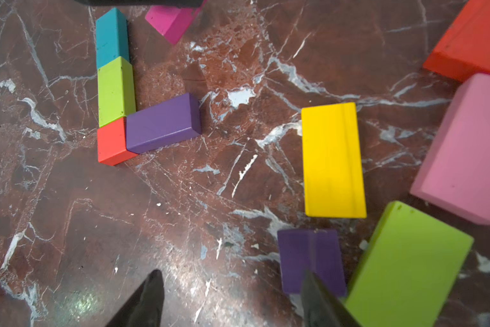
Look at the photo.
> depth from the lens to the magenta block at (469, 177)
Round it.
10 cm
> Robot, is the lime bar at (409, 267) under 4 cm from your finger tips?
no
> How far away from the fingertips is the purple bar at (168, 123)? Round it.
11 cm
